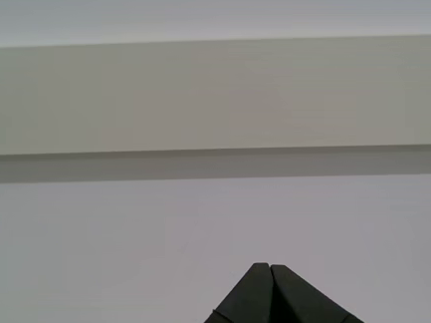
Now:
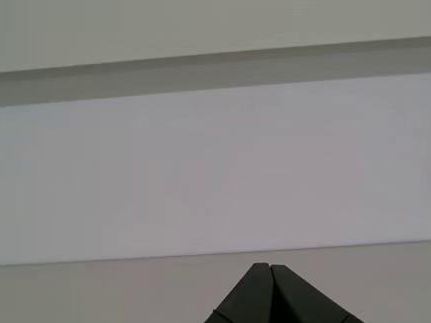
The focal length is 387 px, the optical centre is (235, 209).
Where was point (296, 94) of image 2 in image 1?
[293, 187]
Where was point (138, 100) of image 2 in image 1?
[142, 185]
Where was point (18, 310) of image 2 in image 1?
out of view
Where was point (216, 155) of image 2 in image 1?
[214, 239]
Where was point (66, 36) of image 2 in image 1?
[78, 127]
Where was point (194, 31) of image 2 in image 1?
[200, 129]
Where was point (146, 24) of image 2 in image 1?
[155, 121]
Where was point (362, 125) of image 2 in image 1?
[356, 218]
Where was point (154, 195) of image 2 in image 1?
[151, 275]
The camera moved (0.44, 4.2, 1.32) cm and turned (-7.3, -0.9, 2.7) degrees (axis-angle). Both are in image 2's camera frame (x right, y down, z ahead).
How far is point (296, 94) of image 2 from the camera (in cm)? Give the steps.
Match in image 1: (293, 187)
Lens distortion: small
Without the rotation = (293, 187) rotated by (7.3, 0.9, -2.7) degrees = (298, 134)
Disparity in y = 134 - 94 = 40 px
Pixels from centre = 134 - 209 = -75 px
Depth = (focal length · move down - pixels from centre · move ahead) / disparity = (387 · 4.2 - (-75) · 1.32) / 40 = (1625.4 - (-99)) / 40 = 1724.4 / 40 = 43.1 cm
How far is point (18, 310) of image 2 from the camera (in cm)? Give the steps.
Match in image 1: out of view, so can't triangulate
Depth ≈ 45.4 cm
